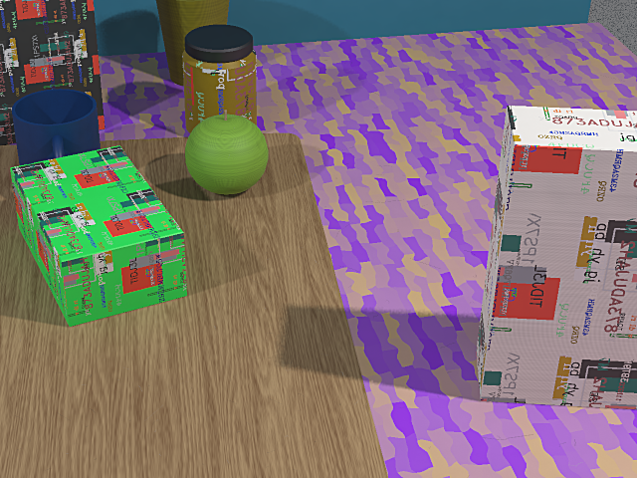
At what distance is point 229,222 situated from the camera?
1.07m

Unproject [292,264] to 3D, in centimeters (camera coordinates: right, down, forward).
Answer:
(-2.4, 2.3, 101.4)

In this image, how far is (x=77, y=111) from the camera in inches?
44.65

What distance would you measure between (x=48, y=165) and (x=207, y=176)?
0.494 feet

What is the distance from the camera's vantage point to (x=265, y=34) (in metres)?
1.48

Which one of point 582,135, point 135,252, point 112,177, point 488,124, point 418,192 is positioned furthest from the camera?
point 488,124

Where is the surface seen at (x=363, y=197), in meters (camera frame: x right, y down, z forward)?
(0.045, -0.041, 1.117)

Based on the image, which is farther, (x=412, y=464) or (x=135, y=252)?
(x=135, y=252)

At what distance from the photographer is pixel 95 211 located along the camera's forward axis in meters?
0.96

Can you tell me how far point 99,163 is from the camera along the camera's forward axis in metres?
1.03

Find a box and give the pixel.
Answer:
(99,234)

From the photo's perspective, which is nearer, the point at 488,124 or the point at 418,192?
the point at 418,192

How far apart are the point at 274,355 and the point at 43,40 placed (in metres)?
0.46

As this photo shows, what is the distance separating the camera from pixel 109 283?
926 mm

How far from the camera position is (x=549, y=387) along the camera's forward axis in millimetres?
851

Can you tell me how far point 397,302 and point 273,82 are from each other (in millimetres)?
458

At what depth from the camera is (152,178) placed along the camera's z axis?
1.14m

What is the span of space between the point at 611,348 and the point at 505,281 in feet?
0.33
